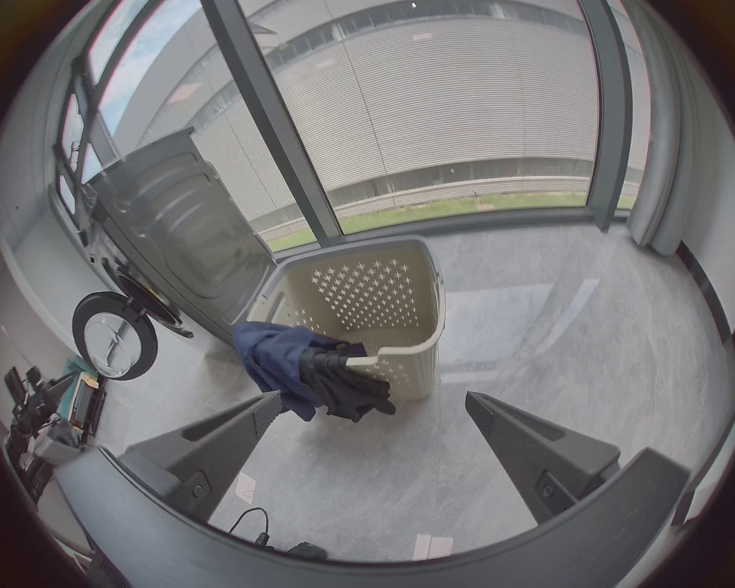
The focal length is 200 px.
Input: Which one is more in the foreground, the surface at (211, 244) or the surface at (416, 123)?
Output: The surface at (211, 244)
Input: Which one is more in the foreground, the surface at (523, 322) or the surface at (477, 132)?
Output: The surface at (523, 322)
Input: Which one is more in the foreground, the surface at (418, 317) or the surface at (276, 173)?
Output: The surface at (418, 317)
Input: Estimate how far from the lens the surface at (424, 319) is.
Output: 56.4 centimetres
